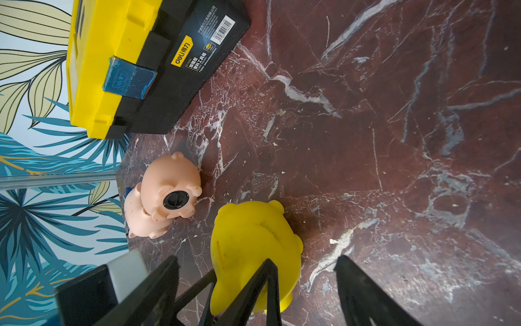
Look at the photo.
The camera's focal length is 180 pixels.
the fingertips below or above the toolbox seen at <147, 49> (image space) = Below.
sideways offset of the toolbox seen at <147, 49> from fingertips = Left: 150 millimetres.
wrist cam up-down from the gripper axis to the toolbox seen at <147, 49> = Up: 103 millimetres.
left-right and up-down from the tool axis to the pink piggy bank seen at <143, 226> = Left: 239 millimetres, down: 202 millimetres.
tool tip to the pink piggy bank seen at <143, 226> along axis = 223 millimetres.
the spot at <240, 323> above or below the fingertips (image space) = Below.
